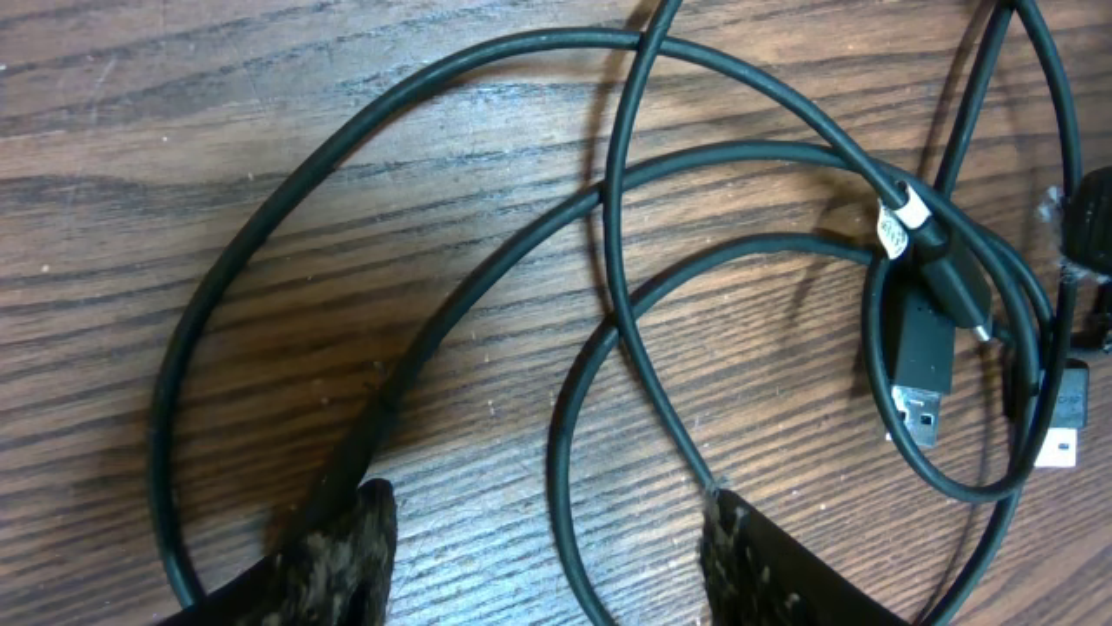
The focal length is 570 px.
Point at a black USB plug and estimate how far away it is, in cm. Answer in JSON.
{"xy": [916, 322], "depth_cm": 13.3}
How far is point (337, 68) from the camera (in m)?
0.099
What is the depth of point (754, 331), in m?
0.130
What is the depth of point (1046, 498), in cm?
16.6
